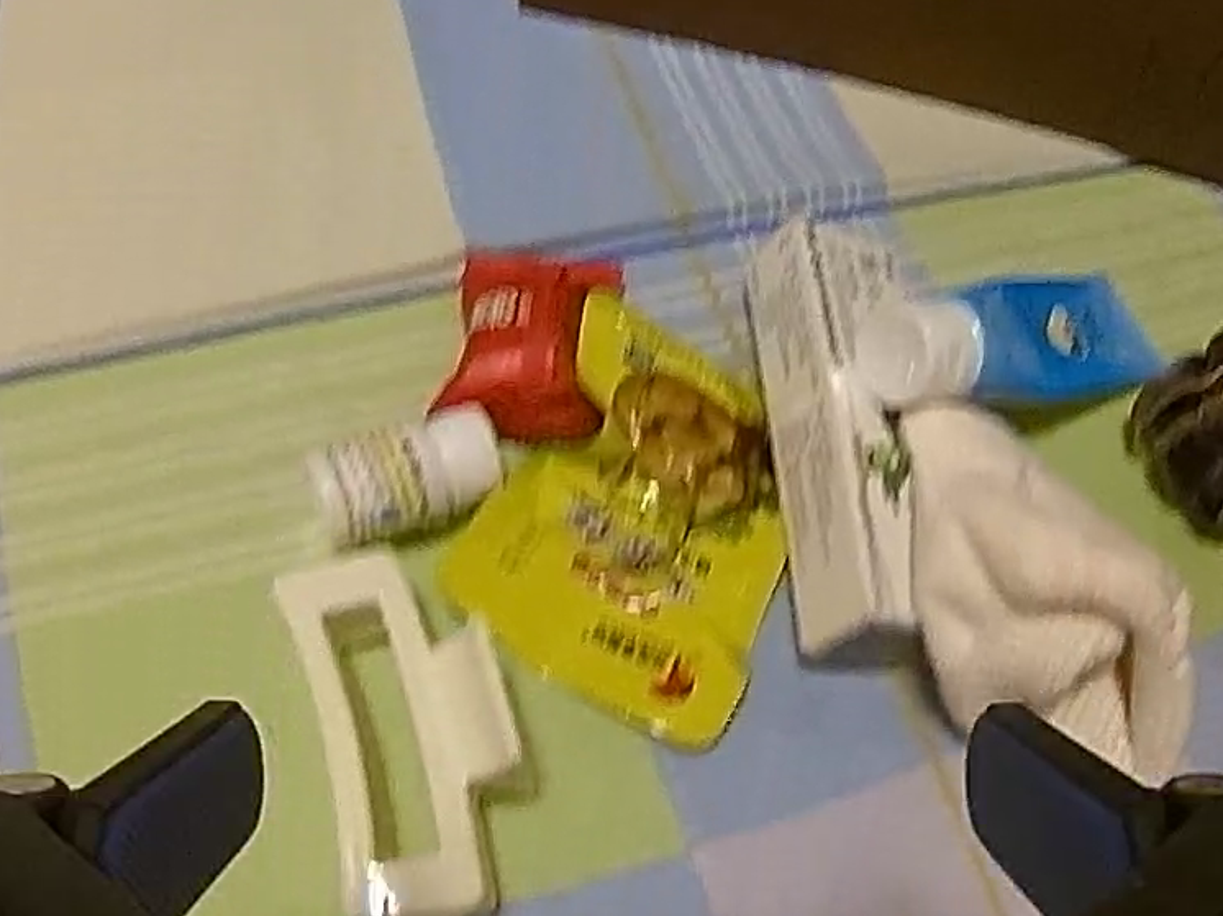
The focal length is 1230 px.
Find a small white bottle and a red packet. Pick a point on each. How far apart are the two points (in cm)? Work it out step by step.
Small white bottle: pixel (402, 471), depth ≈ 30.0 cm
Red packet: pixel (522, 343), depth ≈ 32.7 cm
Difference across the image ≈ 4.3 cm
Depth difference = 32.7 − 30.0 = 2.7 cm
Straight-line distance = √(difference across the image² + depth difference²) = √(4.3² + 2.7²) = 5.1 cm
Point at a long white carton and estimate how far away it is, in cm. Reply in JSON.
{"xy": [818, 449], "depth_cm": 31.8}
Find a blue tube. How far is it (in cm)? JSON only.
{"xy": [1023, 351], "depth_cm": 33.6}
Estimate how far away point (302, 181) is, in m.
0.369
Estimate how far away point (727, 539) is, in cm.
32.4
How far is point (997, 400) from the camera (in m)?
0.335
